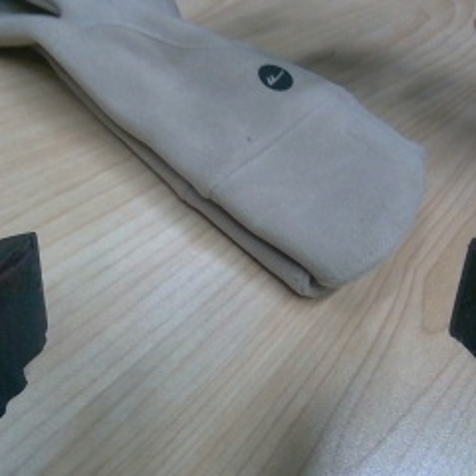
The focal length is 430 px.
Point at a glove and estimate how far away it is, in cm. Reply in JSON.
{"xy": [270, 151], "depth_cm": 16.2}
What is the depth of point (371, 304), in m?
0.148
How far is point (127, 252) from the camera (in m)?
0.148
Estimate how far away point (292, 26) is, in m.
0.288
